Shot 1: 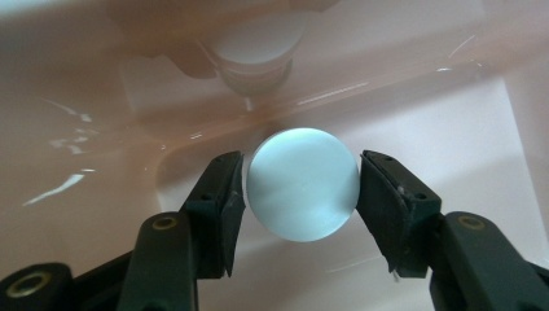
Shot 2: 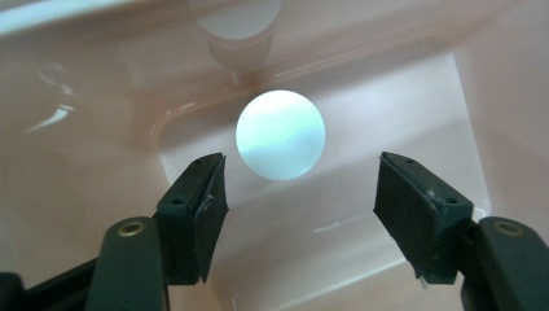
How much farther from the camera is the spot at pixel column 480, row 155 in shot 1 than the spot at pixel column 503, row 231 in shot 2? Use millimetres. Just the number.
96

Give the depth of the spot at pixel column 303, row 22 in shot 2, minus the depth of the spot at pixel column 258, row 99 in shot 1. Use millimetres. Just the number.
23

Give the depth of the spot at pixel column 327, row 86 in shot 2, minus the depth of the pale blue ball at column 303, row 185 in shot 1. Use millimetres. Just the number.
99

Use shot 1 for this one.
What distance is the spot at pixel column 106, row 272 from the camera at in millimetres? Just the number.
62

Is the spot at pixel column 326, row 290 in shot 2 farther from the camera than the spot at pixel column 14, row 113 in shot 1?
Yes

